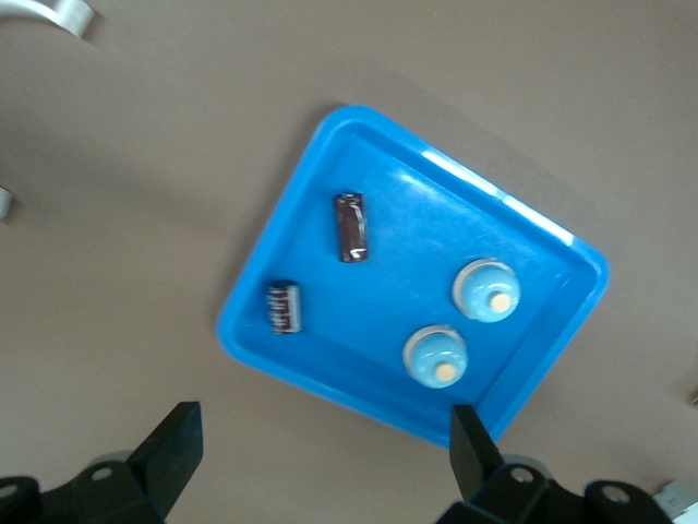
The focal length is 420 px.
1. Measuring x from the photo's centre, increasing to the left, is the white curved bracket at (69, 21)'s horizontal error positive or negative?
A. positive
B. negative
A
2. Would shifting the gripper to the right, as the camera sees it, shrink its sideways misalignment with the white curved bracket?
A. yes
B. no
B
